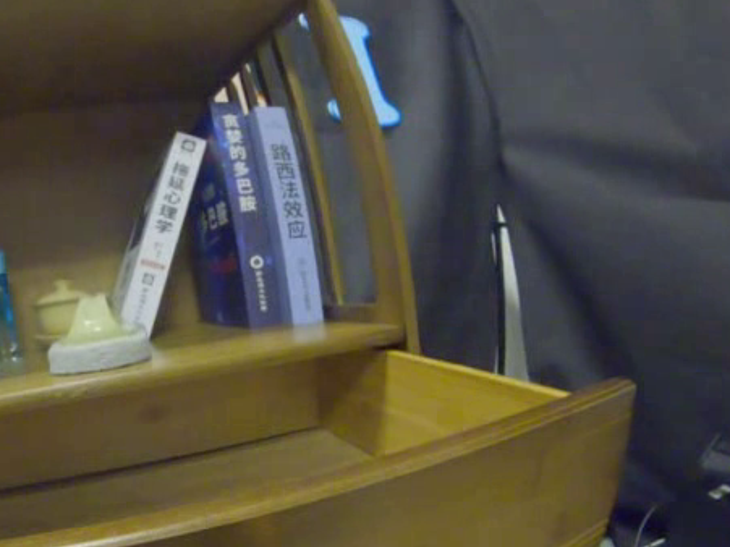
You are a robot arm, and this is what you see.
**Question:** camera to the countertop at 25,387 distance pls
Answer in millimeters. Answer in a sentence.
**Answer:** The z-distance from the camera to the countertop at 25,387 is 280 millimeters.

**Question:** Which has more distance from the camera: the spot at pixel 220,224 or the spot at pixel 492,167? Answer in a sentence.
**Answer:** Out of the spot at pixel 492,167 and the spot at pixel 220,224, the one further from the camera is the spot at pixel 492,167.

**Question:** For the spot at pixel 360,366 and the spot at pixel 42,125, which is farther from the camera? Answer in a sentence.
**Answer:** Depth comparison of the spot at pixel 360,366 and the spot at pixel 42,125: the farther is the spot at pixel 42,125.

